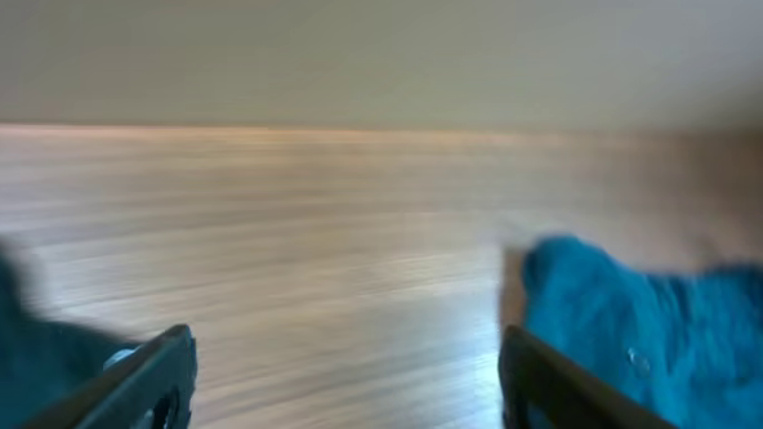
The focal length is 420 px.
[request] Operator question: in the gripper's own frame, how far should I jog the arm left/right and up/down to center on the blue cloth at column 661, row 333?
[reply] You'd move 0.286 meters to the right and 0.208 meters down.
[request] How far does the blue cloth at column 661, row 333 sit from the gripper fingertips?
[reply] The blue cloth at column 661, row 333 is 0.415 meters away.
